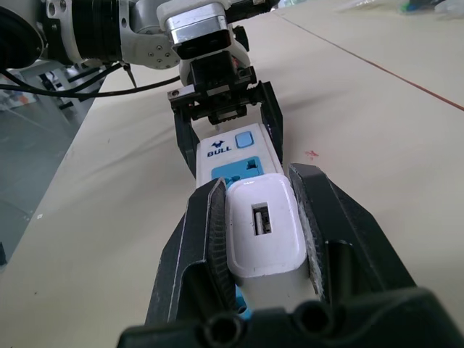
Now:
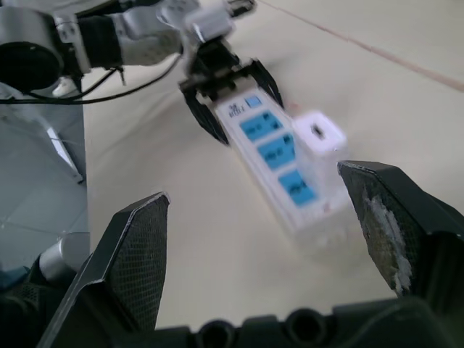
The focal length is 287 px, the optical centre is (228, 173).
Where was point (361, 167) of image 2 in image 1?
on the gripper
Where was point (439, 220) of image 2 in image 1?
on the gripper
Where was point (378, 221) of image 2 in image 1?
on the gripper
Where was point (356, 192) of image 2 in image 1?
on the gripper
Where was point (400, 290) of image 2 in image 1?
on the gripper
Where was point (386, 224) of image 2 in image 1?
on the gripper
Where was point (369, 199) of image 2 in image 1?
on the gripper
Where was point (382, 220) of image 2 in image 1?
on the gripper
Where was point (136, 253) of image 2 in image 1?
on the gripper
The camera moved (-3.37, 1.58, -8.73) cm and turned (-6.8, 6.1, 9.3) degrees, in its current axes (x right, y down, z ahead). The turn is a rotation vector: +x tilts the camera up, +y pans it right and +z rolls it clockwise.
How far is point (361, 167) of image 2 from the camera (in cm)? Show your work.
Match in image 1: it moves with the camera, so can't triangulate
Depth by eye: about 8.4 cm
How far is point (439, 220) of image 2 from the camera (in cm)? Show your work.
Match in image 1: it moves with the camera, so can't triangulate
Depth by eye: about 5.9 cm
